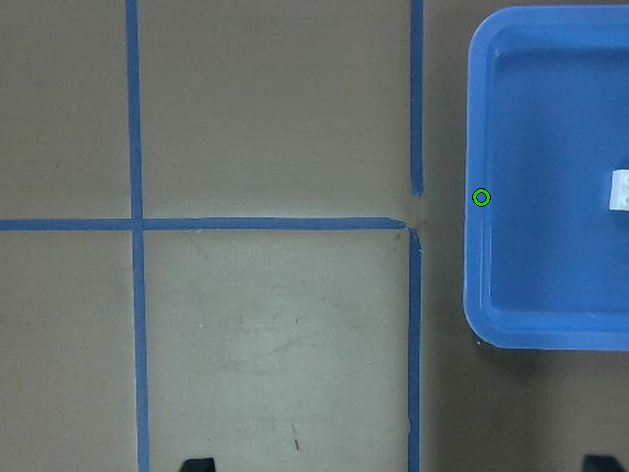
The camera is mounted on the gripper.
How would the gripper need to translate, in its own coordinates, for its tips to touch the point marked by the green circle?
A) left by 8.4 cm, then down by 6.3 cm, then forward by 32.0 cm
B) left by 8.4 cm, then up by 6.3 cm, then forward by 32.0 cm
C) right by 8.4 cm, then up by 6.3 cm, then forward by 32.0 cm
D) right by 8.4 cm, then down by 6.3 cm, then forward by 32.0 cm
C
